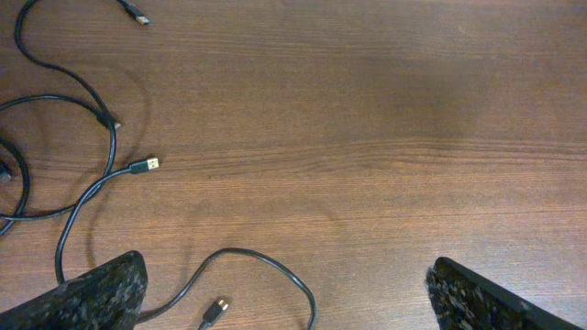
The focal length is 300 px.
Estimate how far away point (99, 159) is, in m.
0.358
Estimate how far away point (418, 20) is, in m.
0.472
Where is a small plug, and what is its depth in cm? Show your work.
Position in the image: (141, 166)
Edges: (130, 169), (157, 162)
Span in pixels = √((157 - 130)² + (169 - 162)²) = 28 px
Real span ≈ 3.1 cm
Distance = focal length × real span / span in pixels = 300 × 3.1 / 28 = 33.2 cm
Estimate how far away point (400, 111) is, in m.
0.424
